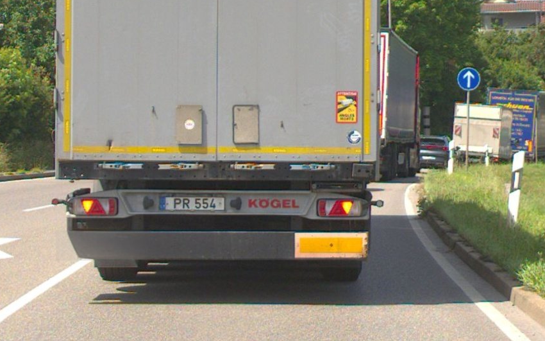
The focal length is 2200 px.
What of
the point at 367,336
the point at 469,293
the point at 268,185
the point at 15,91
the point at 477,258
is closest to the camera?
the point at 367,336

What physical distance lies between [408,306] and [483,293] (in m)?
1.56

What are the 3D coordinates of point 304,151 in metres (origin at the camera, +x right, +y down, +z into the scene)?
(0.25, -0.15, 16.91)

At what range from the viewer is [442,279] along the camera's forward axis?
20297 mm

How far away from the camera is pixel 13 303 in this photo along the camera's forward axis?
17473mm

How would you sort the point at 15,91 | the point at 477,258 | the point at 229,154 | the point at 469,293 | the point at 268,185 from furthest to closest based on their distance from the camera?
the point at 15,91
the point at 477,258
the point at 268,185
the point at 469,293
the point at 229,154

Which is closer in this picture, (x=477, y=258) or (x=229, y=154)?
(x=229, y=154)

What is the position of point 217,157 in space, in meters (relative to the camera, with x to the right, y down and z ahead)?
(-0.42, -0.10, 16.95)

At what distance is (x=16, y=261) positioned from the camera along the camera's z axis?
2258cm

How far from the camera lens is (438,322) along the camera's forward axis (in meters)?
16.1

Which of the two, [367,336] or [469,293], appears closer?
[367,336]

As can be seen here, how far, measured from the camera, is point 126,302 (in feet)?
58.2

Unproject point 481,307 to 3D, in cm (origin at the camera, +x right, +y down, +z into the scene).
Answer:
(166, 108, 1746)

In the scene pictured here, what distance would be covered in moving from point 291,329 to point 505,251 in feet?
20.5

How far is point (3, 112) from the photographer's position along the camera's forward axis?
2240 inches

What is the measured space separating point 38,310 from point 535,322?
12.6 feet

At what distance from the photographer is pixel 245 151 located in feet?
55.5

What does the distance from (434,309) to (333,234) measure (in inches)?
38.7

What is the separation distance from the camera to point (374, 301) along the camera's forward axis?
1796cm

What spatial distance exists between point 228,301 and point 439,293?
2.09 metres

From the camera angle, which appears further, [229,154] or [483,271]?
[483,271]

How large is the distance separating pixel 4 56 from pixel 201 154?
42.2 metres

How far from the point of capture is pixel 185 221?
58.8 ft
